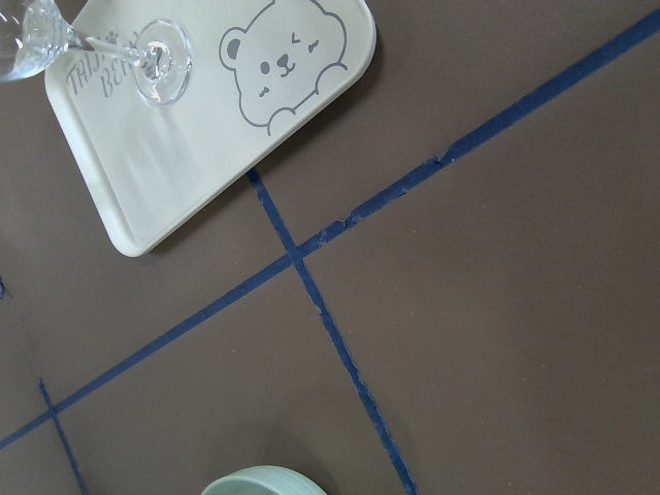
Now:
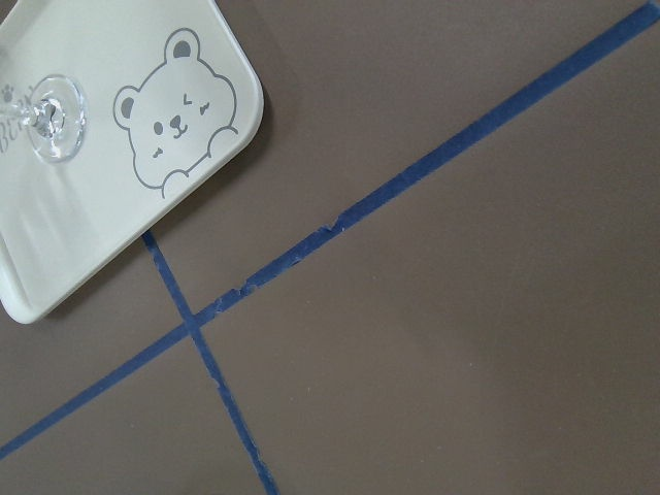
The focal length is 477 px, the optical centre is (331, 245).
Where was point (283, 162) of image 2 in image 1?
[392, 96]
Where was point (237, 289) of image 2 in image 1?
[342, 220]
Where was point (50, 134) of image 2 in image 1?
[155, 77]
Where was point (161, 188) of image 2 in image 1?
[267, 126]
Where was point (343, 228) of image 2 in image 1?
[453, 159]
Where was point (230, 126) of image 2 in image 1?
[339, 62]
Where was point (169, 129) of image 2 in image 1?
[276, 68]
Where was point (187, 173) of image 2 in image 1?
[294, 111]
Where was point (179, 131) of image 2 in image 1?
[287, 70]
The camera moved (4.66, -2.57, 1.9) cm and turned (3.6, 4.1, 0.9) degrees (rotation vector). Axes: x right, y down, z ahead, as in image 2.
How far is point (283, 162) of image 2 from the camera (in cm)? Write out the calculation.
In image 1: (392, 96)
Lens distortion: small
Without the rotation = (392, 96) rotated by (-3.6, -4.1, -0.9) degrees = (355, 128)
Disparity in x = 355 - 283 = 72 px
Pixels from centre = 355 - 331 = 24 px
Depth = (focal length * move right - pixels from centre * move ahead) / disparity = (477 * 4.66 - 24 * 1.9) / 72 = (2222.82 - 45.6) / 72 = 2177.22 / 72 = 30.2 cm
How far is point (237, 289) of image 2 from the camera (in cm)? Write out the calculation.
In image 1: (342, 220)
Lens distortion: small
Without the rotation = (342, 220) rotated by (-3.6, -4.1, -0.9) degrees = (308, 250)
Disparity in x = 308 - 237 = 71 px
Pixels from centre = 308 - 331 = -23 px
Depth = (focal length * move right - pixels from centre * move ahead) / disparity = (477 * 4.66 - (-23) * 1.9) / 71 = (2222.82 - (-43.7)) / 71 = 2266.52 / 71 = 31.9 cm
